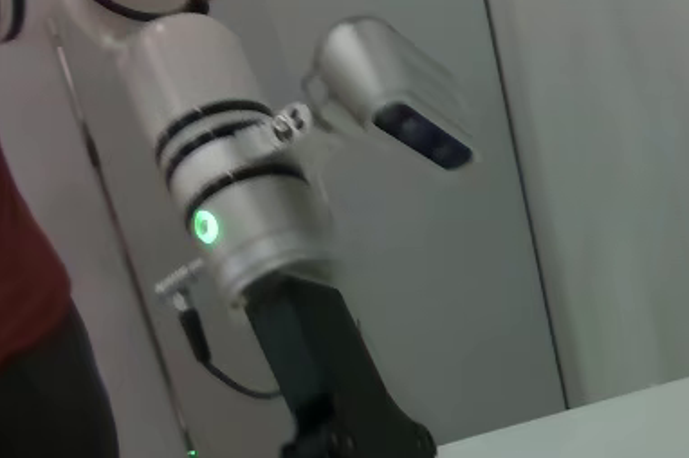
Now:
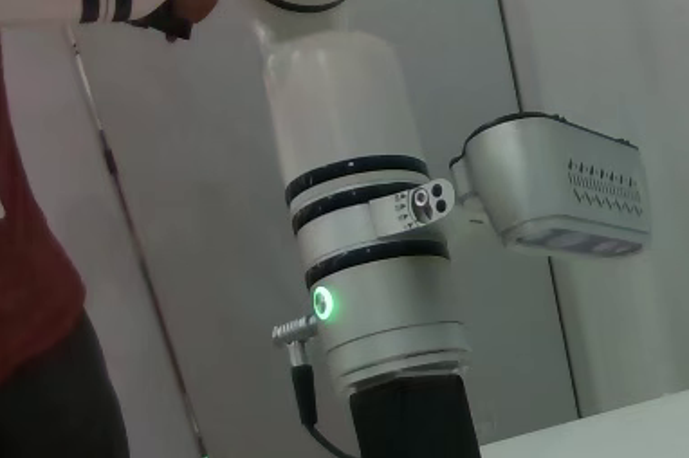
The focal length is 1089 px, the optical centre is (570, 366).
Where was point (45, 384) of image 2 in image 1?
[29, 377]
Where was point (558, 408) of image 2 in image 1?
[543, 403]
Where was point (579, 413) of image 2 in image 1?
[566, 406]
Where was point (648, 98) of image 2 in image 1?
[634, 90]
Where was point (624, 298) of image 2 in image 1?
[611, 290]
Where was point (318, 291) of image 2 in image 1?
moved
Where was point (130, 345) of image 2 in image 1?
[115, 337]
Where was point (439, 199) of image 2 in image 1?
moved
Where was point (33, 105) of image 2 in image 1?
[15, 96]
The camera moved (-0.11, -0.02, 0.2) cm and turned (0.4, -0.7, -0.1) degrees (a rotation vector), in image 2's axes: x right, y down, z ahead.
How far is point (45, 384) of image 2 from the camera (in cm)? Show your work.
Same point in image 1: (29, 377)
Lens distortion: too large to triangulate
Depth ≈ 122.5 cm
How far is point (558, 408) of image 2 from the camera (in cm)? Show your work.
Same point in image 1: (543, 403)
Lens distortion: small
Without the rotation = (543, 403) rotated by (-0.4, 0.7, 0.1) degrees = (556, 411)
Parallax in y = 411 − 408 = 3 px, too small to triangulate
Depth ≈ 198.9 cm
